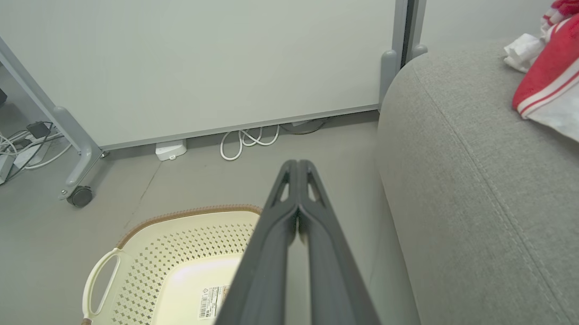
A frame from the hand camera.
1. camera to the surface at x=364, y=182 distance pls
A rough figure will do. Spell it out.
Six hundred sixty-two millimetres
2. camera to the surface at x=36, y=319 longer than camera to the surface at x=459, y=131?
Yes
3. The surface at x=122, y=63: more than 1000 millimetres from the lens or not?
No
